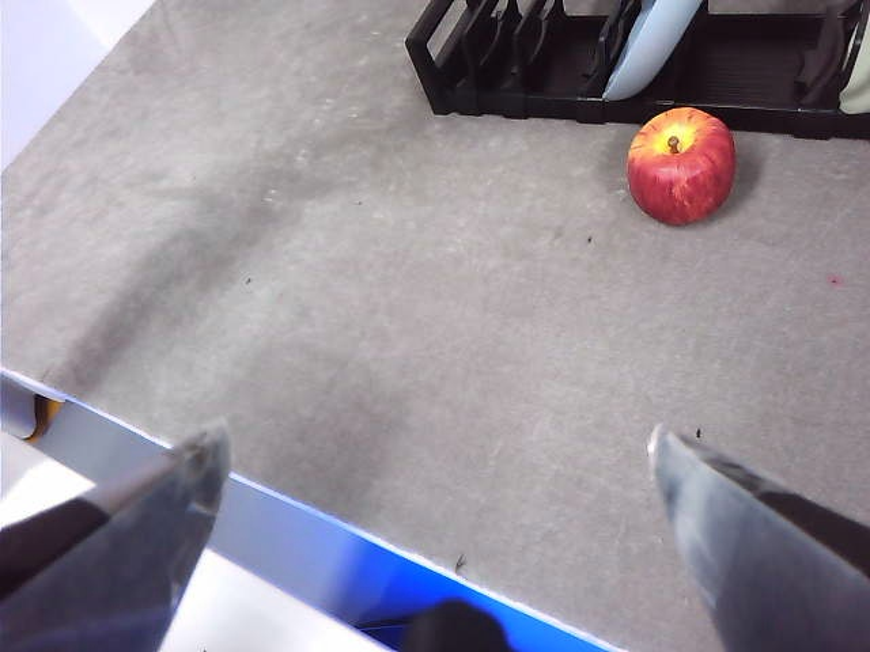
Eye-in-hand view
**Question:** Where along the depth axis is the blue plate at pixel (653, 46), counting from the camera? Roughly is fine.
**Answer:** The blue plate at pixel (653, 46) has a depth from the camera of 397 mm.

**Question:** Exceeds 30 mm in width: the apple at pixel (680, 163)? (Y/N)
**Answer:** Y

**Question:** I want to know how far the blue plate at pixel (653, 46) is from the apple at pixel (680, 163). Roughly is fine.
**Answer:** Going straight from the blue plate at pixel (653, 46) to the apple at pixel (680, 163) covers 79 mm.

**Question:** How far from the camera would you say the apple at pixel (680, 163) is? Roughly is fine.
**Answer:** The apple at pixel (680, 163) sits 391 mm from the camera.

